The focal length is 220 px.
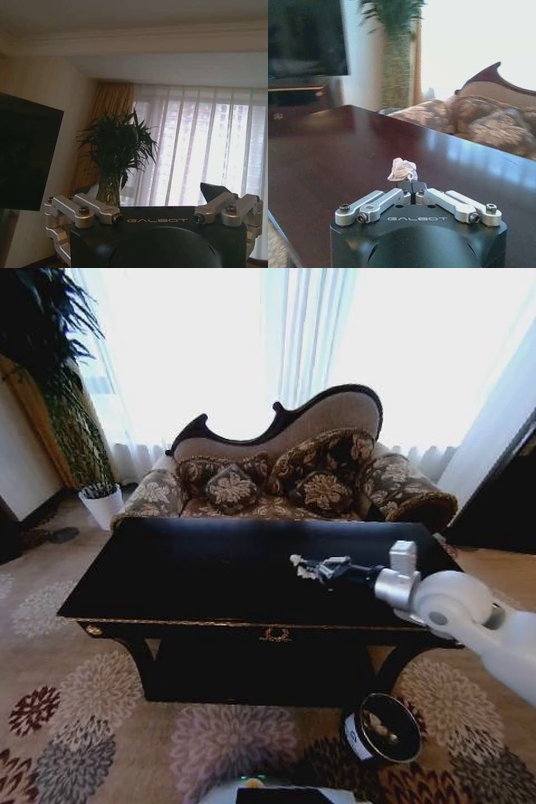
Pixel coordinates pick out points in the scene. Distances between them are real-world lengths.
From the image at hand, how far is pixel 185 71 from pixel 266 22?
782mm

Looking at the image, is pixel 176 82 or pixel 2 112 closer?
pixel 2 112

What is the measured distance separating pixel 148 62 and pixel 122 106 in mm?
770

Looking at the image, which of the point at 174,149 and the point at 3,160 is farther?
the point at 174,149

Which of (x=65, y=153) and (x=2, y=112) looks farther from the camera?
(x=65, y=153)

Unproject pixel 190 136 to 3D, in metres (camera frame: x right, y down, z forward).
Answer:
(0.653, 0.035, 2.517)

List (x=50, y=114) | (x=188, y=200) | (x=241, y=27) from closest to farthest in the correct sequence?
(x=241, y=27) < (x=50, y=114) < (x=188, y=200)

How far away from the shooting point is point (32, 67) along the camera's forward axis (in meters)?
2.37

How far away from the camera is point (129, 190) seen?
2624mm

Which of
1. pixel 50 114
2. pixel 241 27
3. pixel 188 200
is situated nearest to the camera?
pixel 241 27

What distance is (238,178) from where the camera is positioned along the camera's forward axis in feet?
7.39

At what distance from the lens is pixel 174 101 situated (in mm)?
2696

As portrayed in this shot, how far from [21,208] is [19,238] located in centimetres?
42.0

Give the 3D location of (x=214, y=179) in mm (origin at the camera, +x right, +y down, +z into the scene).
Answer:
(862, 480, 2319)

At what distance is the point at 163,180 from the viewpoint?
249.2 cm

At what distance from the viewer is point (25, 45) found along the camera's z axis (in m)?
2.44

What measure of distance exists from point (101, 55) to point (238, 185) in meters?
1.89

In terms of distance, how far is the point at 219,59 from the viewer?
1840 millimetres

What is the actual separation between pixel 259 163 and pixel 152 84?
1.53 m

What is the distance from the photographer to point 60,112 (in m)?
2.05

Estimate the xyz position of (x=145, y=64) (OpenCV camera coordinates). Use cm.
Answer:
(11.3, -68.3, 216.3)

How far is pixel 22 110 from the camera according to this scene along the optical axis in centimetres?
191.0

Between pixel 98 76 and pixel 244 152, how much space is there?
186.2cm
